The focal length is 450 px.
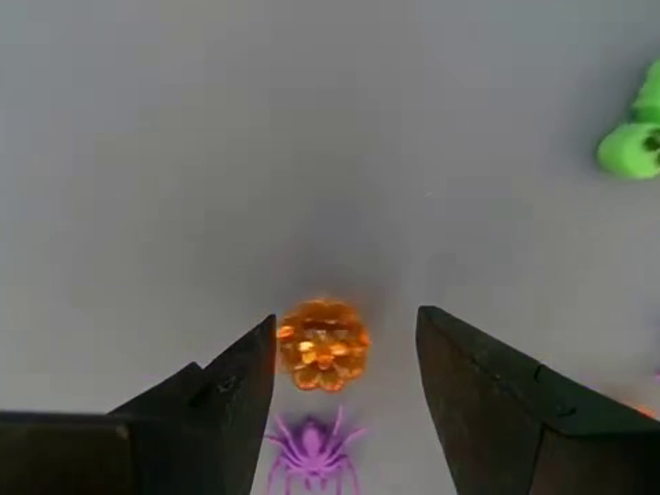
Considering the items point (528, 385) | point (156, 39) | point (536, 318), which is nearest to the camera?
point (528, 385)

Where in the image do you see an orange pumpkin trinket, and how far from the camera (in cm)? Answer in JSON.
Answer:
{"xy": [323, 344], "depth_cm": 11.2}

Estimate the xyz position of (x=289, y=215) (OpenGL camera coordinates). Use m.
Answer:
(-0.010, 0.008, -0.109)

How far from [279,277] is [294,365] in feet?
0.08

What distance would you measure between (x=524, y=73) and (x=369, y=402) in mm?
91

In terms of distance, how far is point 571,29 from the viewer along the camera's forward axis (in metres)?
0.10

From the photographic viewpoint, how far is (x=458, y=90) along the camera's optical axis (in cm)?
10.6

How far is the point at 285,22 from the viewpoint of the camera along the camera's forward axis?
0.10 meters

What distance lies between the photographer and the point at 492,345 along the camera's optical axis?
8.5cm

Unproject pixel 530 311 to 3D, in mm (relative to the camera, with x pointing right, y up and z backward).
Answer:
(52, -17, -119)

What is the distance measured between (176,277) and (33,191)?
0.04m

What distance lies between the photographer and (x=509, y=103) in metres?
0.11

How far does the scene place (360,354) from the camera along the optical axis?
11.4 cm

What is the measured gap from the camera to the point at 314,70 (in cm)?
10.3

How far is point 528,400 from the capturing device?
65mm

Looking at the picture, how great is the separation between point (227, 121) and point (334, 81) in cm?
2.7

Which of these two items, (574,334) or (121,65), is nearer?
(121,65)

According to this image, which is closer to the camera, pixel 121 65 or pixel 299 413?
pixel 121 65

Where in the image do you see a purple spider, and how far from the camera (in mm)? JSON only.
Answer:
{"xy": [314, 447], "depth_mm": 123}
